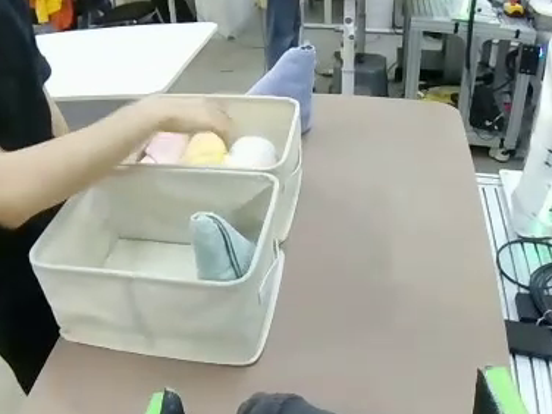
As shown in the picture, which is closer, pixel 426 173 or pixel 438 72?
pixel 426 173

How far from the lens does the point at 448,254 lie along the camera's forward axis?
2.551ft

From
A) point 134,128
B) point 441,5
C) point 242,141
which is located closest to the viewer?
point 134,128

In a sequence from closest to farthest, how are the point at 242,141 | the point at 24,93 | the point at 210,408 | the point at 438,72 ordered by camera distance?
the point at 210,408
the point at 24,93
the point at 242,141
the point at 438,72

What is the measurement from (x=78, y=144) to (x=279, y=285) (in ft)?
1.078

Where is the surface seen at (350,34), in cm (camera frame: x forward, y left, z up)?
(245.0, -35.3, 82.8)

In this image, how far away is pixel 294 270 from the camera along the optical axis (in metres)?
0.762

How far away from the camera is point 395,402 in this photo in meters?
0.580

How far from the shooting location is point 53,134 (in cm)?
80.2

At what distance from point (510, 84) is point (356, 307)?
2.473 m

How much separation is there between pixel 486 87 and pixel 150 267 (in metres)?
2.509

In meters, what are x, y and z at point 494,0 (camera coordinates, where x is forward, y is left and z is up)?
(2.508, -1.141, 1.099)

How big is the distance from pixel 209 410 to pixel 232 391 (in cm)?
3.8

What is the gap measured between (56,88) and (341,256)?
102.1 centimetres

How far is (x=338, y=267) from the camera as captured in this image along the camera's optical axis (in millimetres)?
763

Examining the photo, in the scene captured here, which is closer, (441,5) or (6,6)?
(6,6)

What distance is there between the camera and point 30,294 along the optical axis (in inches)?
32.03

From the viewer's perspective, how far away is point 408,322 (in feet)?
2.219

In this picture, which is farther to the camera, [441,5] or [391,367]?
[441,5]

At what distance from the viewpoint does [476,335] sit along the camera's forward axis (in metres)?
0.653

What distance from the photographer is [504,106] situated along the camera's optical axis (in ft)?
8.856

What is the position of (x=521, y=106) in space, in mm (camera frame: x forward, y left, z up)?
(2544, -1275, 537)

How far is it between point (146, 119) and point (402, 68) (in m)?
2.834
